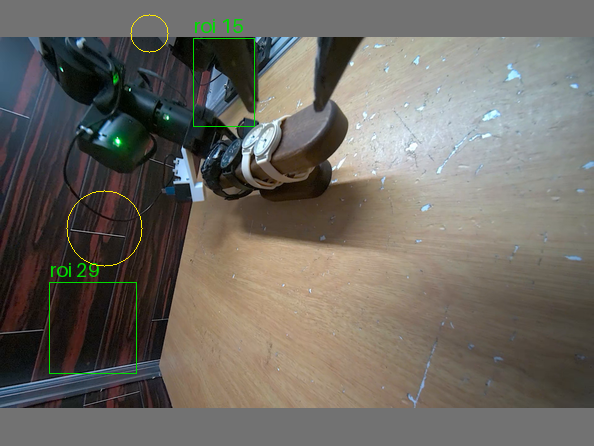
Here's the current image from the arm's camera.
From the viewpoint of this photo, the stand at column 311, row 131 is 15.4 centimeters away.
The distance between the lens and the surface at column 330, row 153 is 15.8 centimeters.
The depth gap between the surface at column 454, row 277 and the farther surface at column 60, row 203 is 37.0 centimeters.
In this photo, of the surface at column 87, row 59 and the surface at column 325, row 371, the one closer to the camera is the surface at column 325, row 371.
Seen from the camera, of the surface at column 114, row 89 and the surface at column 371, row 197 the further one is the surface at column 114, row 89.
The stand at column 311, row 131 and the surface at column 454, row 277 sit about 13.8 centimeters from each other.
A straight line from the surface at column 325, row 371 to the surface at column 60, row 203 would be 69.8 centimeters long.
